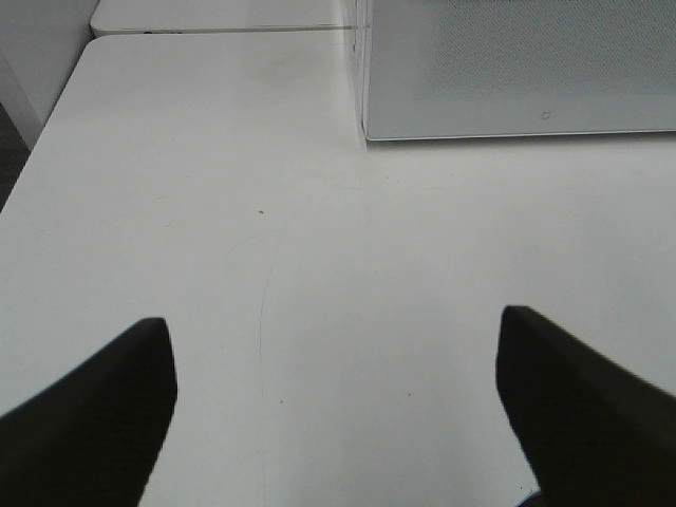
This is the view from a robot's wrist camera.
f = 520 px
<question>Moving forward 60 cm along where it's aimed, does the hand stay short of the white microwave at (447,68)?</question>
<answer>No.</answer>
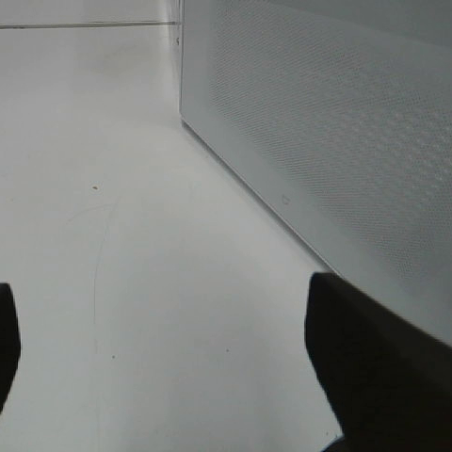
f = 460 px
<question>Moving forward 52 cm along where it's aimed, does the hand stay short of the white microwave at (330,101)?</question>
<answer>No.</answer>
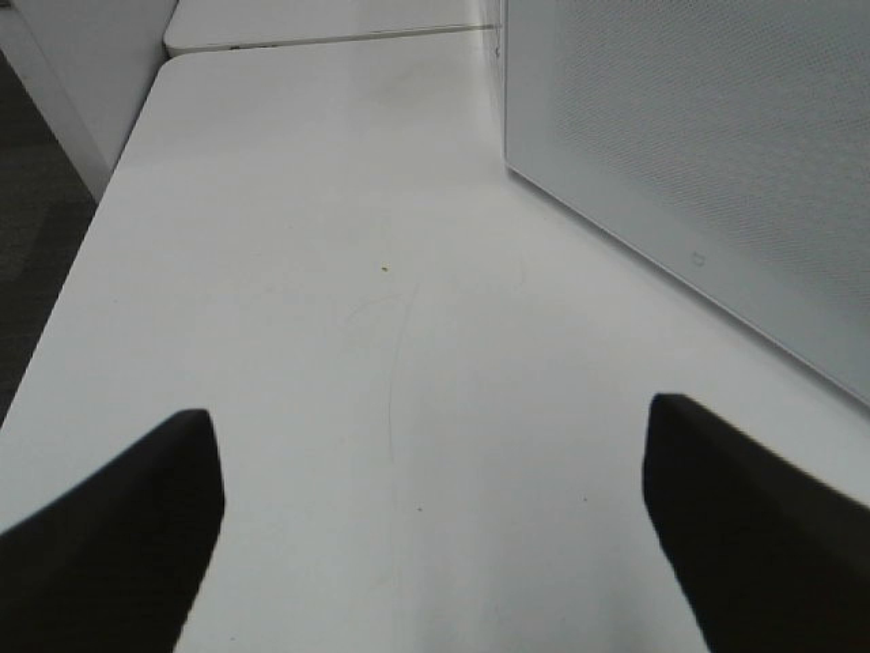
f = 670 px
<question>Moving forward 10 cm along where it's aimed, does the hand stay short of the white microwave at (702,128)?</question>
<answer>Yes.</answer>
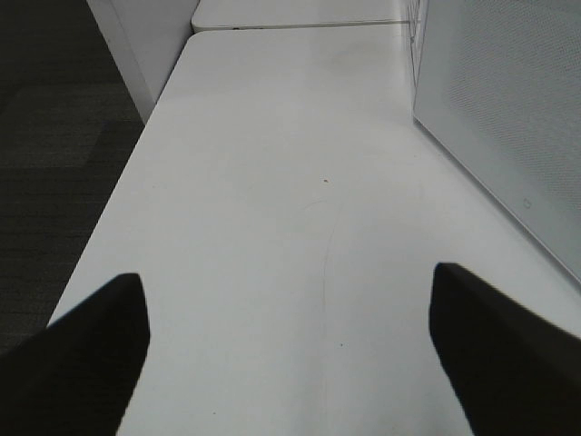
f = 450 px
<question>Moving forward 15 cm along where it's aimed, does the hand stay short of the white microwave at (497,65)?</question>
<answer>Yes.</answer>
